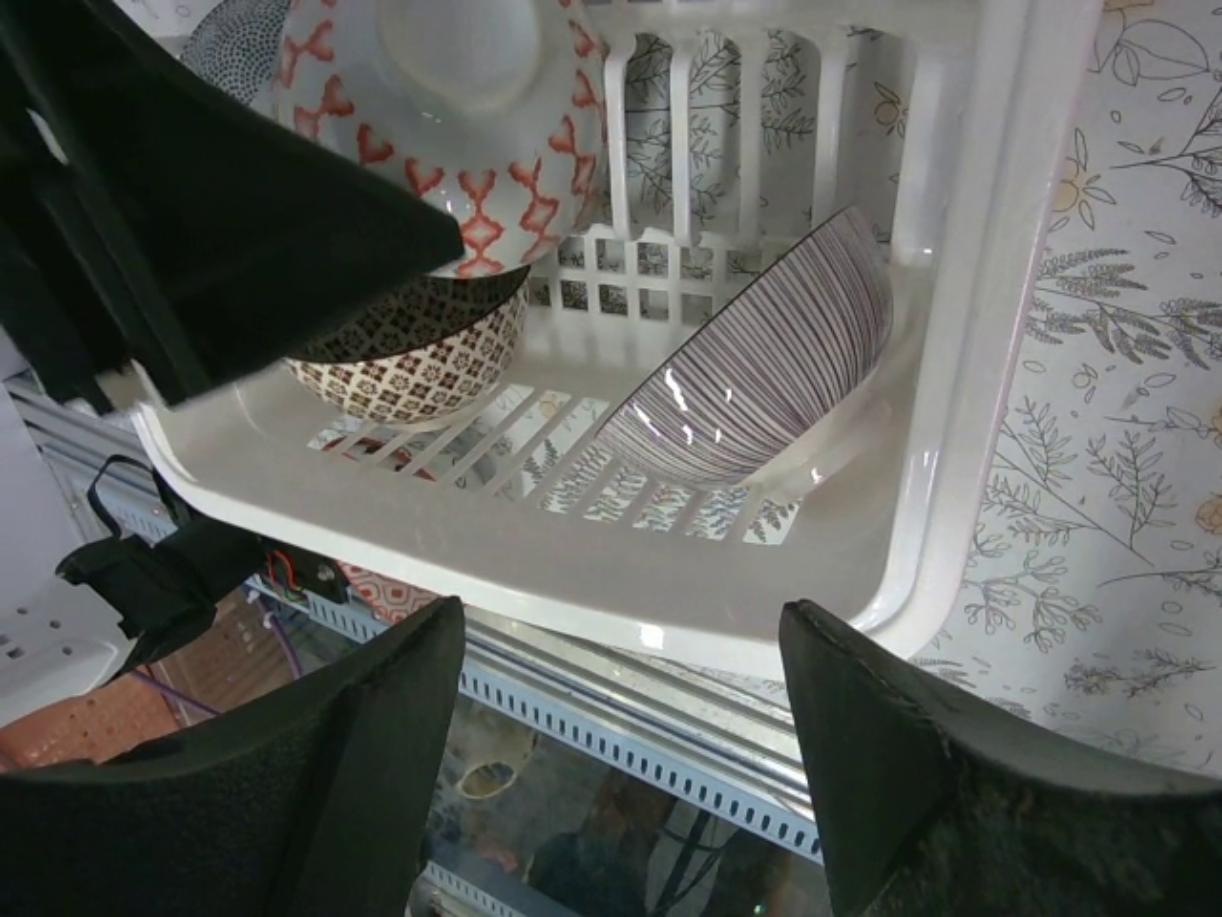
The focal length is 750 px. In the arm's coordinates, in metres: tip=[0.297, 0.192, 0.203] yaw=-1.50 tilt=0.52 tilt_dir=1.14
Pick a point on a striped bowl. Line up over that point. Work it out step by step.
Striped bowl: at (745, 392)
Spot straight below the gripper: (747, 379)
Gap right in the image: about 0.000 m
Gap up in the image: about -0.004 m
Image right, in the arm's axes = (cos(yaw), sin(yaw)) = (cos(-1.50), sin(-1.50)) = (0.071, -0.997)
Image up, in the arm's axes = (-sin(yaw), cos(yaw)) = (0.997, 0.071)
Move = gap right * image right + gap up * image up = 0.000 * (0.071, -0.997) + (-0.004) * (0.997, 0.071) = (-0.004, 0.000) m
New position = tip + move = (0.297, 0.192) + (-0.004, 0.000) = (0.293, 0.192) m
Length of the move = sqrt((-0.004)^2 + 0.000^2) = 0.004 m
Lined up before moving (within 0.02 m)? 0.004 < 0.02, so yes
